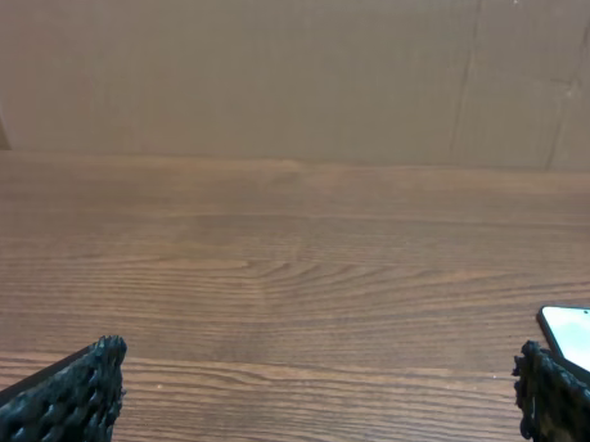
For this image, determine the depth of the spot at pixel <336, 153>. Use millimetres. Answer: 619 millimetres.
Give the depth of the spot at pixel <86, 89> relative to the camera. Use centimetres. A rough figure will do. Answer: 61 centimetres.
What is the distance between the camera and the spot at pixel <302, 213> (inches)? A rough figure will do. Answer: 19 inches.
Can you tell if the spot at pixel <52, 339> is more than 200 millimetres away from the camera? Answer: Yes.
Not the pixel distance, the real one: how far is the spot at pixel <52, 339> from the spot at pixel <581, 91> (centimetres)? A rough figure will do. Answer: 67 centimetres.
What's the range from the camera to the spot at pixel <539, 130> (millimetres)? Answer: 567 millimetres.
